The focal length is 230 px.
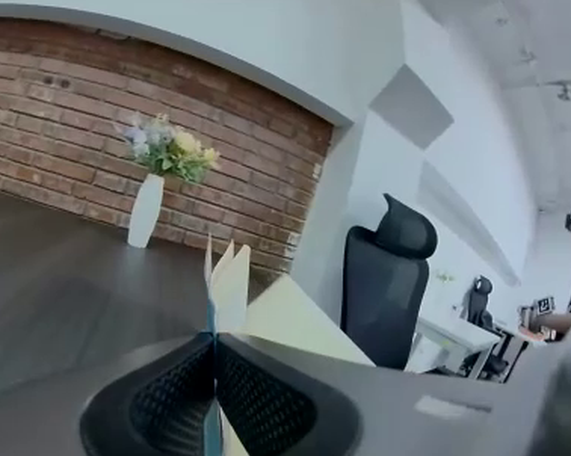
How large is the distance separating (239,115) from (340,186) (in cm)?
45.7

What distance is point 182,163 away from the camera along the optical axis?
53.1cm

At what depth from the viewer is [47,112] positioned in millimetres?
428

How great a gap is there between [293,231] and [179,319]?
0.706 meters

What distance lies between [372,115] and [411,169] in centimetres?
31.7

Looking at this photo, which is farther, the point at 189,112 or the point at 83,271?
the point at 189,112

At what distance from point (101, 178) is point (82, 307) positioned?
1.841ft

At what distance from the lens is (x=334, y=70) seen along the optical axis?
0.807 metres

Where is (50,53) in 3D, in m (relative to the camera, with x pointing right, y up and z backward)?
(-0.738, 0.634, -0.384)

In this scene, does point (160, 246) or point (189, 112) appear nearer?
point (160, 246)

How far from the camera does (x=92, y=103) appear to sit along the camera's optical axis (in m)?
0.509

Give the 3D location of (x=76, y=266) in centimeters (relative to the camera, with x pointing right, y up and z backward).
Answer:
(-35.2, -7.0, -27.8)

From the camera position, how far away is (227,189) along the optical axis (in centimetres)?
79.8

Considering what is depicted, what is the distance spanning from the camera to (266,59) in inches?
26.37

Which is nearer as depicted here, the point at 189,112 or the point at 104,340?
the point at 104,340

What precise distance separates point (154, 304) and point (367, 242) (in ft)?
2.050

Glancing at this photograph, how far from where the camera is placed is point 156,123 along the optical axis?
46.8cm

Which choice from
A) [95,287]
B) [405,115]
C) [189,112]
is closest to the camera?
[95,287]

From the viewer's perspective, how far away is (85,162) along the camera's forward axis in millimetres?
529

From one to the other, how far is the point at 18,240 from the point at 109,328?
0.986ft

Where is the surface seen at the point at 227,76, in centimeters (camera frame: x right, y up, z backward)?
(-18.0, 56.1, -72.9)

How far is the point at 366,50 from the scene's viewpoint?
876mm

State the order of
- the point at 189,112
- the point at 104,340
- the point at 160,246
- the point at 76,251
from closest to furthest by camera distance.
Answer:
the point at 104,340, the point at 76,251, the point at 160,246, the point at 189,112
